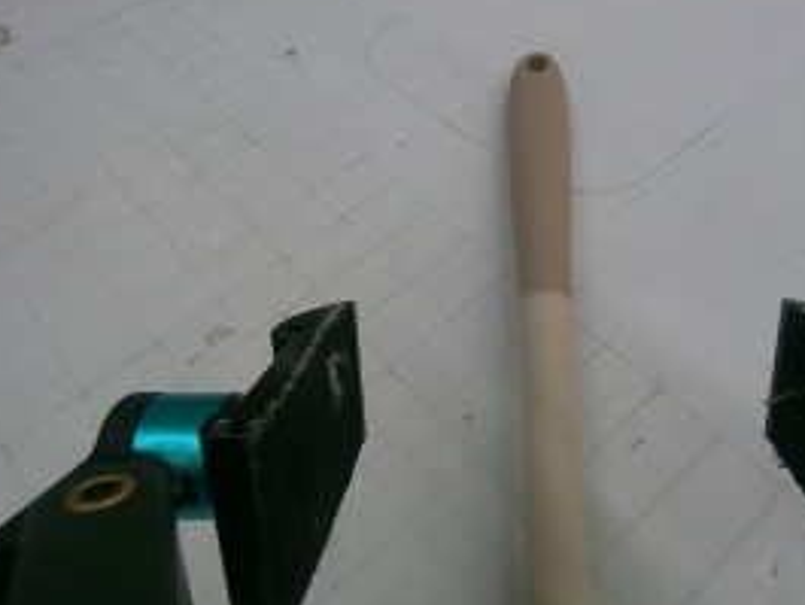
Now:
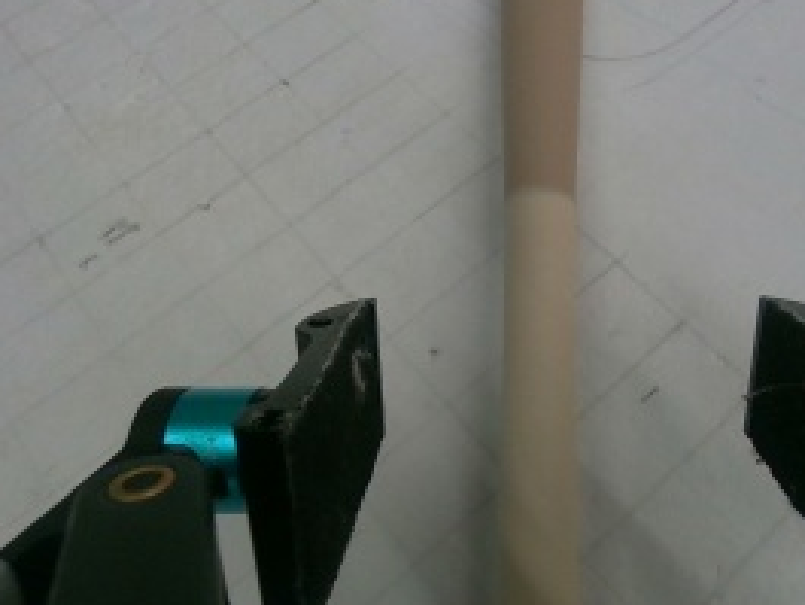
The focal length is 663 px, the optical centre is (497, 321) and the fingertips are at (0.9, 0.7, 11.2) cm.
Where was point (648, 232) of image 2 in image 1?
[629, 321]
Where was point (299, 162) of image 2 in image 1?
[356, 278]
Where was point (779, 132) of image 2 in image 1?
[726, 242]
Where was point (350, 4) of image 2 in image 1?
[391, 158]
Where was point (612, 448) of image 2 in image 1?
[607, 485]
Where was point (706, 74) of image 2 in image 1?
[668, 200]
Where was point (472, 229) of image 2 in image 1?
[493, 324]
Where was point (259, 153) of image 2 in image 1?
[325, 273]
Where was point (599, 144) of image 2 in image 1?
[588, 256]
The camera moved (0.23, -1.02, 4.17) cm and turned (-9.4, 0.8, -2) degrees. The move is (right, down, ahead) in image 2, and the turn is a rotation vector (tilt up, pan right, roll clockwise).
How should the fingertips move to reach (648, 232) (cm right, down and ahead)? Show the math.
Same point in image 1: (629, 321)
Lens distortion: small
With the camera's turn undone = (629, 321) rotated by (9.4, -0.8, 2) degrees = (623, 216)
Shift in x = 623 - 648 = -25 px
Pixels from centre = 623 - 497 = 126 px
Depth = (focal length · move right - pixels from centre · move ahead) / shift = (663 · 0.23 - 126 · 4.17) / (-25) = (152.49 - 525.42) / (-25) = -372.93 / (-25) = 14.9 cm
Right of the camera = (x - centre x) · depth / focal length = (648 - 497) · 14.9 / 663 = 3.4 cm
Down from the camera = (y - centre y) · depth / focal length = (232 - 321) · 14.9 / 663 = -2.0 cm
From the fingertips = (right, down, depth) - fingertips = (3.4, -2.0, 14.9) - (0.9, 0.7, 11.2) = (2.5, -2.7, 3.7) cm
Between the fingers? no
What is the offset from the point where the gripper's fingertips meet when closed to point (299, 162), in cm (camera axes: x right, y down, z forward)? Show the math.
Same point in image 1: (356, 278)
Lens distortion: small
With the camera's turn undone = (356, 278) rotated by (9.4, -0.8, 2) degrees = (346, 161)
Shift in x = 346 - 299 = 47 px
Pixels from centre = 346 - 497 = -151 px
Depth = (focal length · move right - pixels from centre · move ahead) / shift = (663 · 0.23 - (-151) · 4.17) / 47 = (152.49 - (-629.67)) / 47 = 782.16 / 47 = 16.6 cm
Right of the camera = (x - centre x) · depth / focal length = (299 - 497) · 16.6 / 663 = -5.0 cm
Down from the camera = (y - centre y) · depth / focal length = (162 - 321) · 16.6 / 663 = -4.0 cm
From the fingertips = (right, down, depth) - fingertips = (-5.0, -4.0, 16.6) - (0.9, 0.7, 11.2) = (-5.9, -4.7, 5.4) cm
Between the fingers? no
